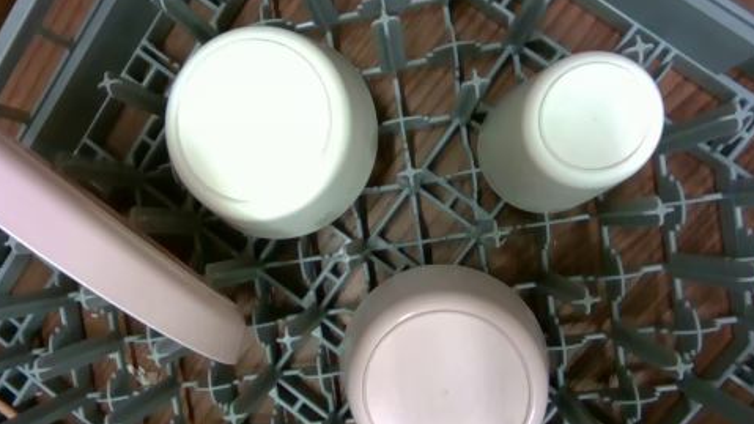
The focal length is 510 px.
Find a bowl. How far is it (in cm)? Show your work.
Location: (269, 112)
Edge pixels: (182, 66), (360, 193)
Size in the image = √((360 − 182)² + (193 − 66)²) = 219 px
Real size ≈ 11.5 cm
Distance = focal length × real size / size in the image = 510 × 11.5 / 219 = 26.8 cm
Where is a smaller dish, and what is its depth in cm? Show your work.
Location: (447, 371)
Edge pixels: (342, 375), (548, 375)
Size in the image = 548 − 342 = 206 px
Real size ≈ 10.0 cm
Distance = focal length × real size / size in the image = 510 × 10.0 / 206 = 24.8 cm
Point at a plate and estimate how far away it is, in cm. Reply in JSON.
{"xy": [62, 205], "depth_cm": 17.2}
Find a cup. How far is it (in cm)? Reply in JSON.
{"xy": [573, 126], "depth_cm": 21.4}
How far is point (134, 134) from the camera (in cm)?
36.7
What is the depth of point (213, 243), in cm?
35.4
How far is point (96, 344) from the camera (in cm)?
35.5
